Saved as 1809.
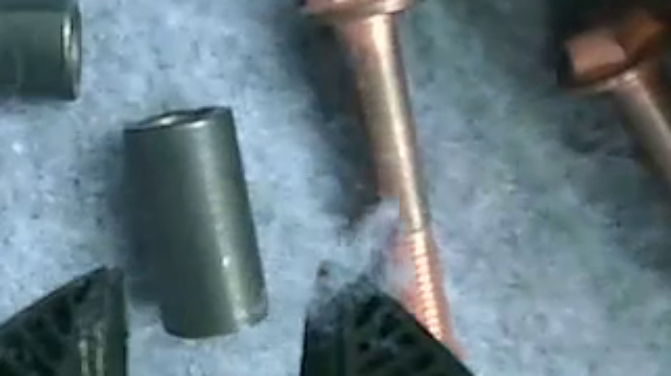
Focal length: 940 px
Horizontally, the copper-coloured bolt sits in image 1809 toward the right.
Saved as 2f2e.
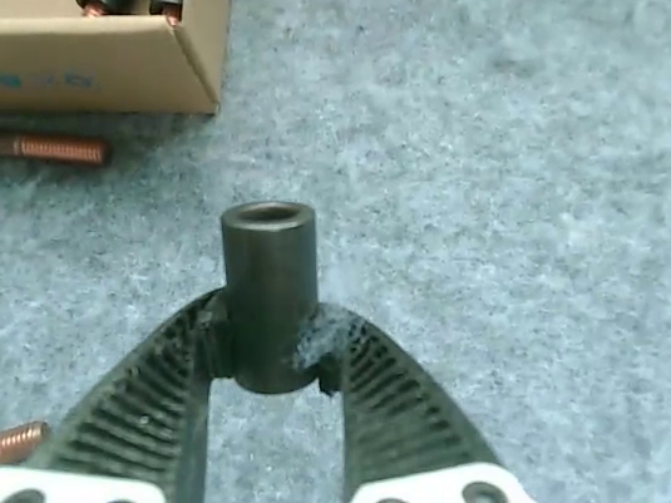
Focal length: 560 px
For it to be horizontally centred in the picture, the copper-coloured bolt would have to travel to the right.
